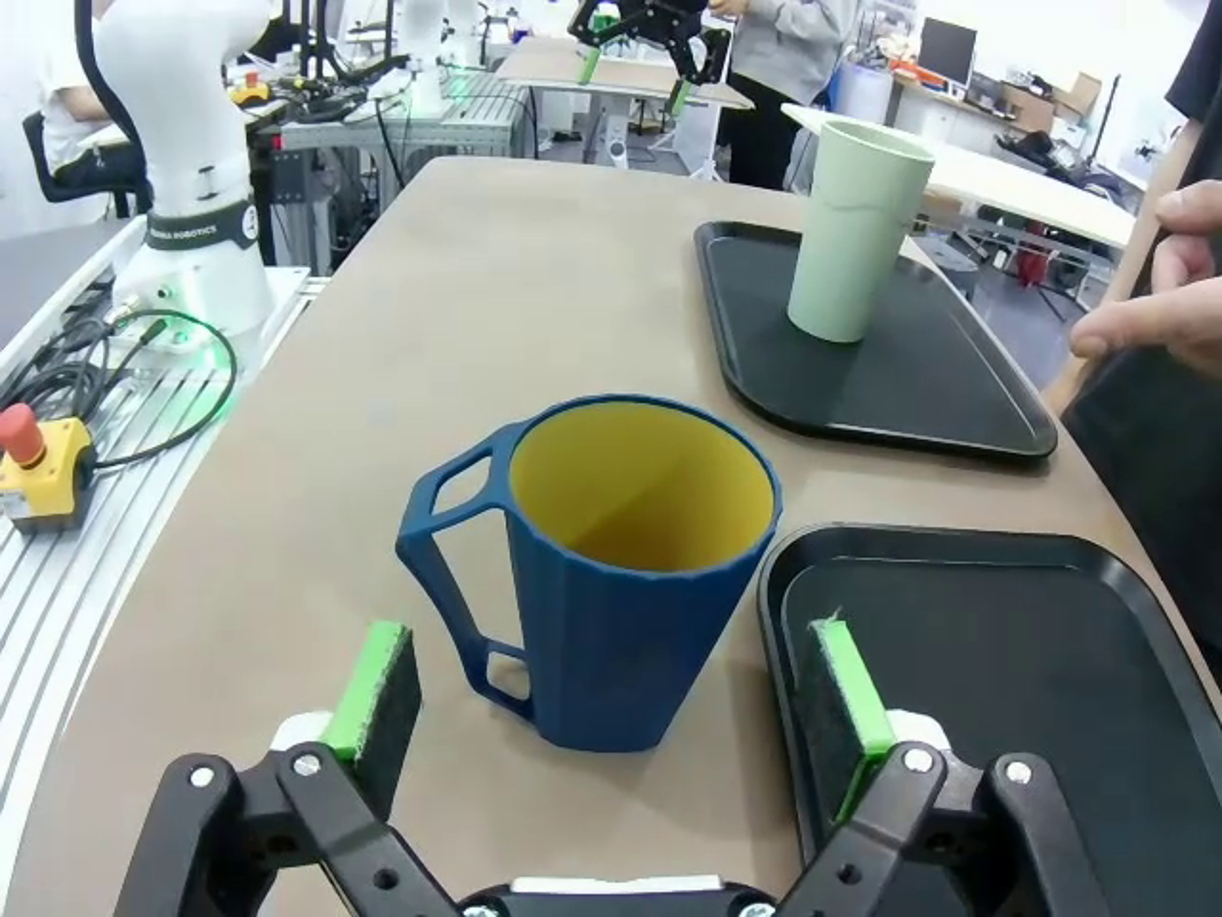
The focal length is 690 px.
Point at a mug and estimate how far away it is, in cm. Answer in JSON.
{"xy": [642, 507], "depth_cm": 23.7}
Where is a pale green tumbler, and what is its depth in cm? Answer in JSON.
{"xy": [871, 170], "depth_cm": 41.4}
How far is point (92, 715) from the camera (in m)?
0.215
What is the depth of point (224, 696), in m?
0.237
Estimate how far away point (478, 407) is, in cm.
39.8
